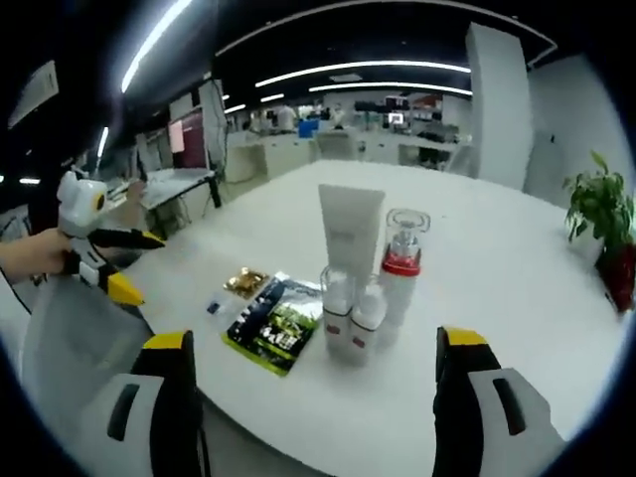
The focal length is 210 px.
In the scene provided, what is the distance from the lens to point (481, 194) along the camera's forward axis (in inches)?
25.22

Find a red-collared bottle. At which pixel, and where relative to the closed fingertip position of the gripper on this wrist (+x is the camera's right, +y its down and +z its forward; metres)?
(402, 260), offset (0.066, -0.037, 0.045)

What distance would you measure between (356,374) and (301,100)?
18.730ft

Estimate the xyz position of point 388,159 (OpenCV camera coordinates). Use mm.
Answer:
(831, -908, 2163)

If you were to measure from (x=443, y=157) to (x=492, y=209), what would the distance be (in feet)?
8.58

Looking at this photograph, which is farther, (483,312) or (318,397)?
(483,312)

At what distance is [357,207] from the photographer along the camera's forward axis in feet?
0.58

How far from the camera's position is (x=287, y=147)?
8.588 ft

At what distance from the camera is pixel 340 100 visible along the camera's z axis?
433.8cm

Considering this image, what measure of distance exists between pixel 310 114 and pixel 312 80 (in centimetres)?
94.9

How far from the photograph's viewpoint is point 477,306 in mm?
249

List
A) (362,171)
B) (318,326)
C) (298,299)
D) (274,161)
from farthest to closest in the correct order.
(274,161) > (362,171) > (298,299) > (318,326)

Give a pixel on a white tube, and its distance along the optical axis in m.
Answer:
(349, 234), 0.190 m

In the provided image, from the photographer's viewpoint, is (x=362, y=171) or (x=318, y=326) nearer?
(x=318, y=326)

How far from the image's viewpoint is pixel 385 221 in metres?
0.51

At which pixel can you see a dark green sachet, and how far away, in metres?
(274, 323), 0.279 metres

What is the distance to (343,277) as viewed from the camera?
18.2 cm

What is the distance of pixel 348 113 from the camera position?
14.531 ft

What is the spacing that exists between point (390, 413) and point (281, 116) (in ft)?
16.29

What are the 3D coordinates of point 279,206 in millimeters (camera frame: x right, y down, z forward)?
(-109, -106, 653)
